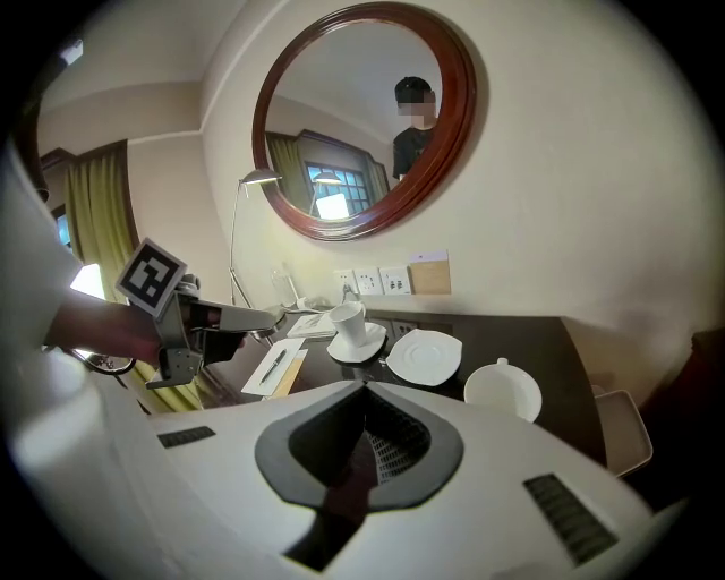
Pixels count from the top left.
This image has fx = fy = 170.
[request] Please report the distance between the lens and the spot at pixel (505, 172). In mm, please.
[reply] 241 millimetres
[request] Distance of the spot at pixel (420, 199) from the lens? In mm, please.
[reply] 343 millimetres
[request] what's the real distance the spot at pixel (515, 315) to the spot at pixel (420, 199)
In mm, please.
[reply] 366 millimetres
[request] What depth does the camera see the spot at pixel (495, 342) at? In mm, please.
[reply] 299 millimetres
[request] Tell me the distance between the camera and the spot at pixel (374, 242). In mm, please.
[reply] 479 millimetres
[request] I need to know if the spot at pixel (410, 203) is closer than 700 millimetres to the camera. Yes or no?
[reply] yes
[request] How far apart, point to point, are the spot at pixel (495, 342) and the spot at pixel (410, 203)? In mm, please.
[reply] 356 millimetres
